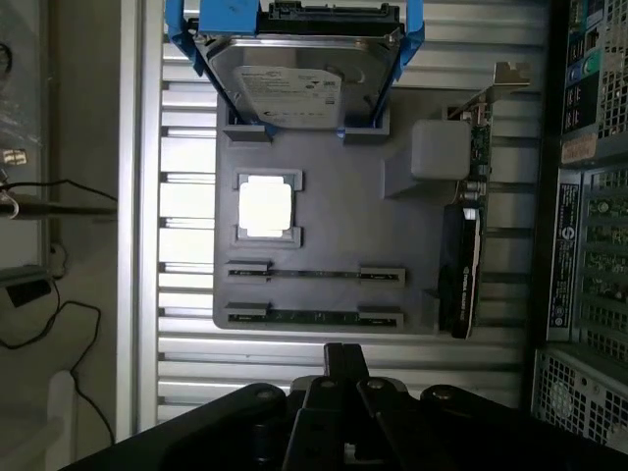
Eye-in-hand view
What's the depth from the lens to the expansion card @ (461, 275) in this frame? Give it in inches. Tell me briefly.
The camera is 10.1in from the expansion card @ (461, 275).
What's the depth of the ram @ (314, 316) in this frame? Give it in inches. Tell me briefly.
The camera is 13.0in from the ram @ (314, 316).
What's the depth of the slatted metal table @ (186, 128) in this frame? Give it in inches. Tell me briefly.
The camera is 13.3in from the slatted metal table @ (186, 128).
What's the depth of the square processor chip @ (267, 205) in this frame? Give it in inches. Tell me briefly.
The camera is 12.4in from the square processor chip @ (267, 205).
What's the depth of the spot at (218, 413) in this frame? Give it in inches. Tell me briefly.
The camera is 3.6in from the spot at (218, 413).
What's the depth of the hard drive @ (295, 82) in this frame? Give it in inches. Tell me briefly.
The camera is 8.9in from the hard drive @ (295, 82).
